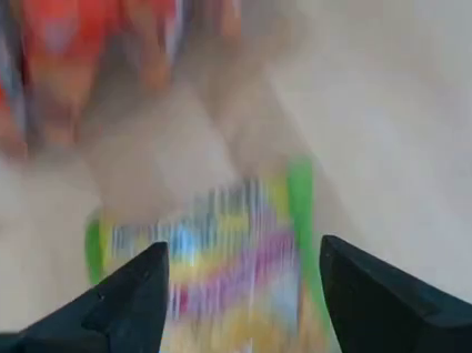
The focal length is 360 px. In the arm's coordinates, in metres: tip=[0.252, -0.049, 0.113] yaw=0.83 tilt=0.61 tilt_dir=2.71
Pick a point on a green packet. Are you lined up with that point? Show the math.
Green packet: pixel (217, 283)
Where the gripper would land if it went straight down: (254, 266)
Gap right in the picture ≈ -0.017 m
Gap up in the picture ≈ -0.008 m
Picture right, in the arm's axes = (cos(yaw), sin(yaw)) = (cos(0.83), sin(0.83)) = (0.675, 0.738)
Picture up, in the arm's axes = (-sin(yaw), cos(yaw)) = (-0.738, 0.675)
Move = gap right × picture right + gap up × picture up = -0.017 × (0.675, 0.738) + (-0.008) × (-0.738, 0.675) = (-0.006, -0.018) m
Goal = tip + move = (0.252, -0.049) + (-0.006, -0.018) = (0.246, -0.067) m
Distance to move = √((-0.006)² + (-0.018)²) = 0.019 m
Lined up (within 0.02 m)? 0.019 < 0.02, so yes
